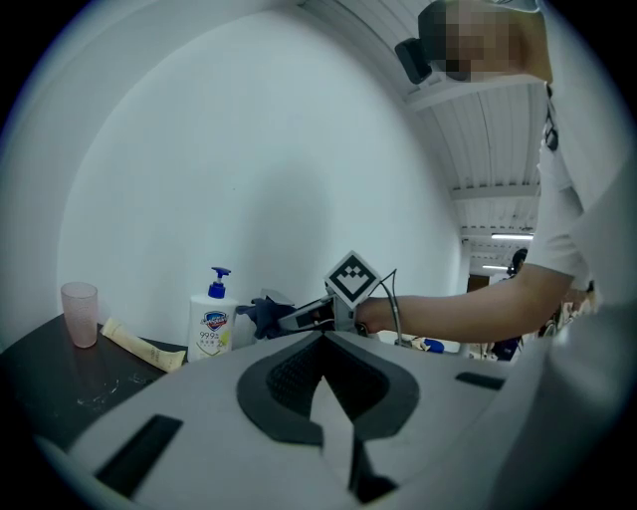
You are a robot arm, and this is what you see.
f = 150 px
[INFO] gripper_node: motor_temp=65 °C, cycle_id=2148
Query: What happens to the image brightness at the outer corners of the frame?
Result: It darkens to black
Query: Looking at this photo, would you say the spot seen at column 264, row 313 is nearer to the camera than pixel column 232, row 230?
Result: yes
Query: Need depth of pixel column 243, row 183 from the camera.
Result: about 0.320 metres
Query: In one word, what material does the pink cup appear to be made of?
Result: Plastic
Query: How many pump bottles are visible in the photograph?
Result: One pump bottle
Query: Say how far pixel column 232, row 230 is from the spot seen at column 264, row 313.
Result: about 0.203 metres
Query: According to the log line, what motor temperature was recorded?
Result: 65 °C
